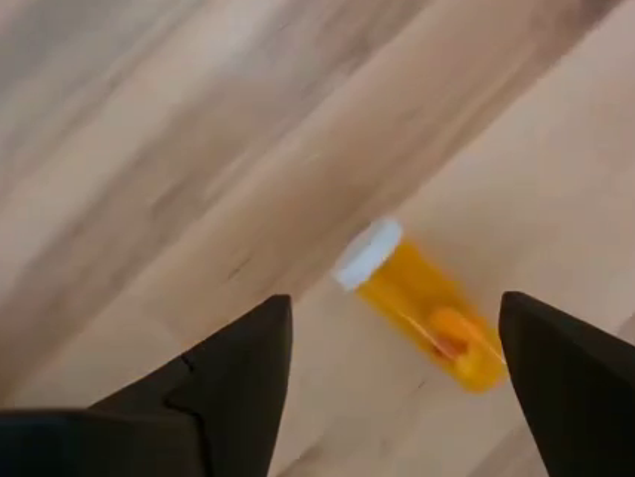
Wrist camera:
sensor-to-fallen orange bottle at (420, 305) distance: 0.161m.
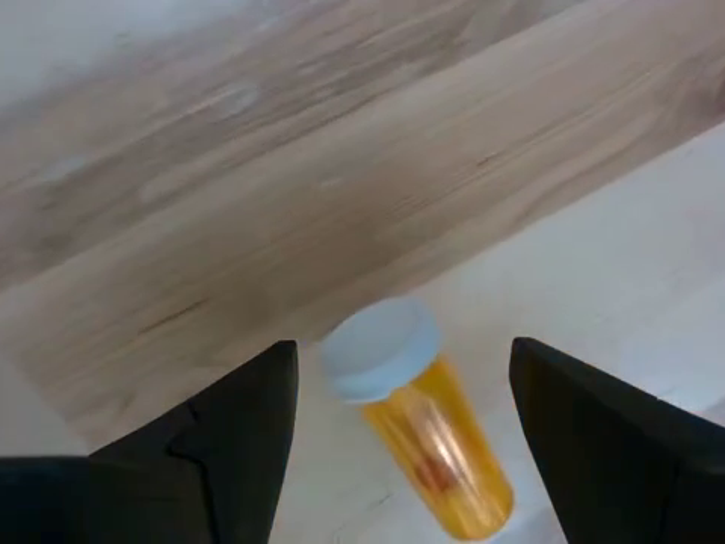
sensor-to-spot at (298, 30) distance: 0.100m.
